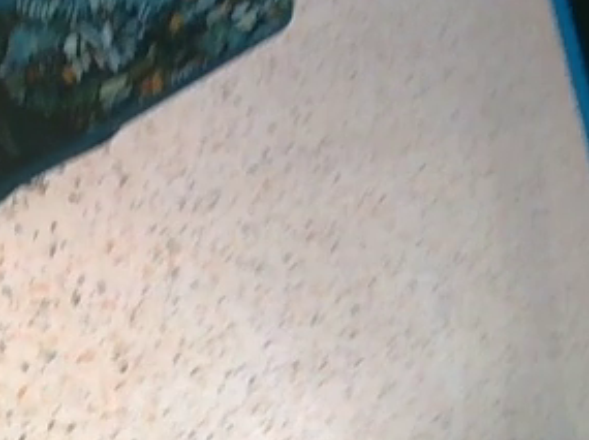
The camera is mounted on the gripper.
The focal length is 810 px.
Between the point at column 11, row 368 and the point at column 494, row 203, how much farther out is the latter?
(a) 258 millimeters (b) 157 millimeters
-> (a)
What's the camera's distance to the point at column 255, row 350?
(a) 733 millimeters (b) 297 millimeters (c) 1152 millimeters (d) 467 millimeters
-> (b)
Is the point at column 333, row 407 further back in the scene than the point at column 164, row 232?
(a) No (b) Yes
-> (b)
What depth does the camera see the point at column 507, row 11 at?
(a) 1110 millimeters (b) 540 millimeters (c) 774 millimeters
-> (b)
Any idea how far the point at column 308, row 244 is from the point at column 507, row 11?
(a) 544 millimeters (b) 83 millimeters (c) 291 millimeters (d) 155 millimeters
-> (c)
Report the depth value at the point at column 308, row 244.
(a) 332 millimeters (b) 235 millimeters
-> (a)
